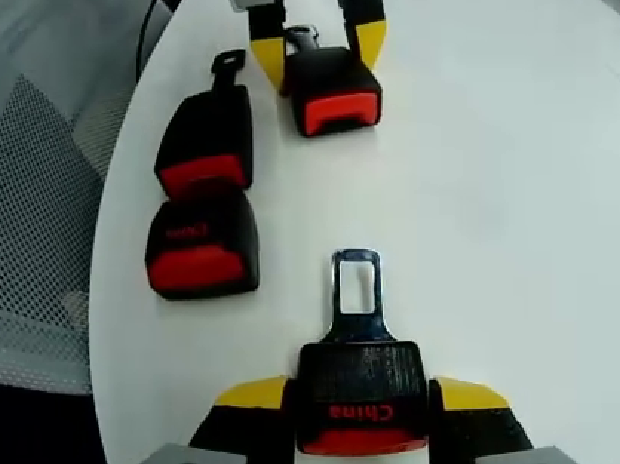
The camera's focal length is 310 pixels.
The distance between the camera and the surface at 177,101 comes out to 230 millimetres.
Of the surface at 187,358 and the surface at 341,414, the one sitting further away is the surface at 187,358.
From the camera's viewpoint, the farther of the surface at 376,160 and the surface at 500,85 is the surface at 500,85.
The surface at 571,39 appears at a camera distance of 288 millimetres.
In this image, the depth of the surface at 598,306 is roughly 132 millimetres.
